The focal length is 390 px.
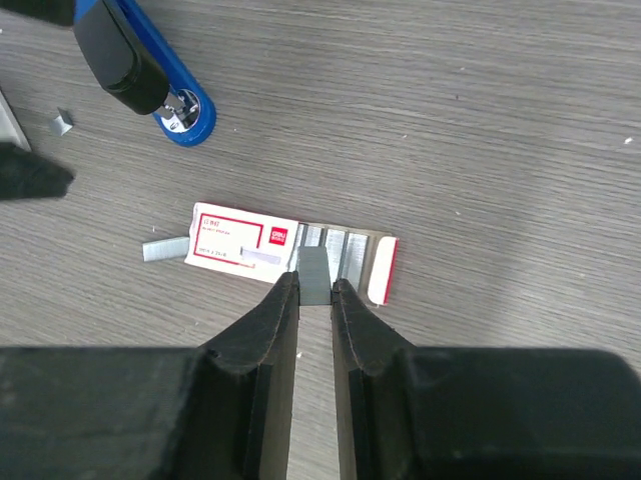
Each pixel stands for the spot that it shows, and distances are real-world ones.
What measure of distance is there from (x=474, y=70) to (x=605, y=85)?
6.6 cm

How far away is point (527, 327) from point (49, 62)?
366 mm

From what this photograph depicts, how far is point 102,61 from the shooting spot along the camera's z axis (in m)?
0.199

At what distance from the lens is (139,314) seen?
10.19 inches

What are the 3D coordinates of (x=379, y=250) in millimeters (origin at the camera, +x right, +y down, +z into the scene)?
(31, 6, 216)

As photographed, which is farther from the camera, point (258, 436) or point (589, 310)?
point (589, 310)

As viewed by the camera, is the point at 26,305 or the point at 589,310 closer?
the point at 589,310

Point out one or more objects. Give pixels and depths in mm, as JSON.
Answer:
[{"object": "red-and-white carton", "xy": [240, 245], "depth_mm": 232}]

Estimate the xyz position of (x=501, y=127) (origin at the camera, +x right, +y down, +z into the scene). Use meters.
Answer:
(0.098, -0.061, 0.213)

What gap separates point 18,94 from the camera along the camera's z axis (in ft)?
0.959

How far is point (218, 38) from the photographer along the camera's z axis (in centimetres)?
25.6

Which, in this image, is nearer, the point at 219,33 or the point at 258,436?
the point at 258,436

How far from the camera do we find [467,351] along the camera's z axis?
35mm

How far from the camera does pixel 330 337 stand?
0.752 feet

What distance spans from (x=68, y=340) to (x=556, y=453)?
0.315 metres

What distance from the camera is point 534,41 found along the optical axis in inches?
8.34

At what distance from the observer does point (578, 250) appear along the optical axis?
202 millimetres

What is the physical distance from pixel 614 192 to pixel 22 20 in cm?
41.3
